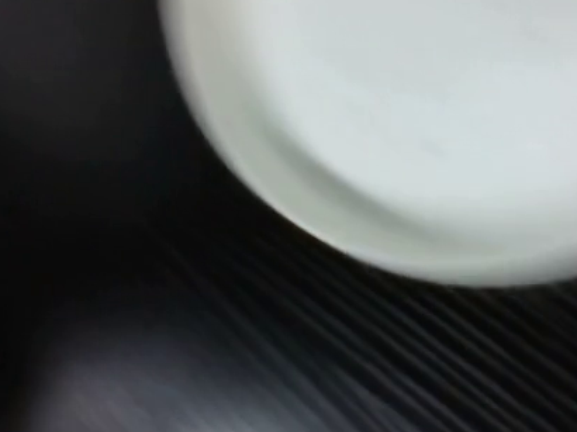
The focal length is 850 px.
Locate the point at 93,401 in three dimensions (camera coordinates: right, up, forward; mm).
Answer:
(-70, -67, 311)

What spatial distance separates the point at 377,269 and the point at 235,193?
0.197 feet

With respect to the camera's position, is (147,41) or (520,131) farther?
(147,41)

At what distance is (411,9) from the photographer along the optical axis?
27.1cm

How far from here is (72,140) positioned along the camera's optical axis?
1.100ft

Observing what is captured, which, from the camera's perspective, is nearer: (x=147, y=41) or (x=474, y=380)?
(x=474, y=380)

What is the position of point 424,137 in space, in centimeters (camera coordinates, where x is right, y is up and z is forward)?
(4.2, 2.4, 26.1)

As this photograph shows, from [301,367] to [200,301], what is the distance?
0.147ft

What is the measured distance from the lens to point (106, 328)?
31.3 cm

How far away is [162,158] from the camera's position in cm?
31.4

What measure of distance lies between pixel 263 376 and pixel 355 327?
0.120ft

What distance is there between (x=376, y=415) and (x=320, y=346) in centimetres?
2.8

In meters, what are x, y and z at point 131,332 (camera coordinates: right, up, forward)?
(-0.056, -0.042, 0.308)

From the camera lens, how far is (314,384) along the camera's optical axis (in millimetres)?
273

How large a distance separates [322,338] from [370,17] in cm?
10.5

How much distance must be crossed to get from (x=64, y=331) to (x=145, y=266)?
4.3 centimetres

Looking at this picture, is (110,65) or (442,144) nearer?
(442,144)

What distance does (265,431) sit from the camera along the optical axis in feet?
0.91

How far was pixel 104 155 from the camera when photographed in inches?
12.85

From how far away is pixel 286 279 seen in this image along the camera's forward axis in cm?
28.2

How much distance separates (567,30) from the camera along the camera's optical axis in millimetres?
248
